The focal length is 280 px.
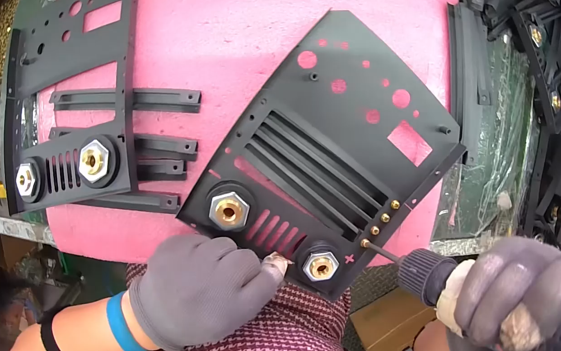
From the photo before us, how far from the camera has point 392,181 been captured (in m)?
0.21

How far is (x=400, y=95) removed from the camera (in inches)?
7.31

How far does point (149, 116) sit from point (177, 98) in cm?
3.0

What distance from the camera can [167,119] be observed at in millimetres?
200

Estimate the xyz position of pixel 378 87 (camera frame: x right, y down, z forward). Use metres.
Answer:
(0.069, -0.065, 0.185)

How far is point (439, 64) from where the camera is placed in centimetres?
20.2

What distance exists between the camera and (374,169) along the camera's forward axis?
209 millimetres

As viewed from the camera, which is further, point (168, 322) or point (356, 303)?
point (356, 303)

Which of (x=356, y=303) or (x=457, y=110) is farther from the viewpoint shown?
(x=356, y=303)

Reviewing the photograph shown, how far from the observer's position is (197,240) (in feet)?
0.59

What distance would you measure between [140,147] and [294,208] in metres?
0.13

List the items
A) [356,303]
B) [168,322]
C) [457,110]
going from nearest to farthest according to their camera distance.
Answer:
[168,322]
[457,110]
[356,303]

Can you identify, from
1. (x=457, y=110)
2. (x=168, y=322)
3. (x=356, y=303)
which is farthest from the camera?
(x=356, y=303)

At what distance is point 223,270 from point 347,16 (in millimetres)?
187

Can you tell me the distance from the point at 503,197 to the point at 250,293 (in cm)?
28.9

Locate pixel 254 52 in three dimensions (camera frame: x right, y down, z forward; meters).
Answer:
(-0.022, -0.092, 0.193)

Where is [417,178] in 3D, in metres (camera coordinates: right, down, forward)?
(0.114, 0.001, 0.212)

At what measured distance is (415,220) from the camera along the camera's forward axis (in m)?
0.24

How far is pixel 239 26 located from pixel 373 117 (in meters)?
0.12

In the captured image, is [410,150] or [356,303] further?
[356,303]

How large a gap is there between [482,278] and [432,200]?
0.506 ft

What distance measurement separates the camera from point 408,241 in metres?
0.24

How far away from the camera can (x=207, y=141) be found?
0.676ft
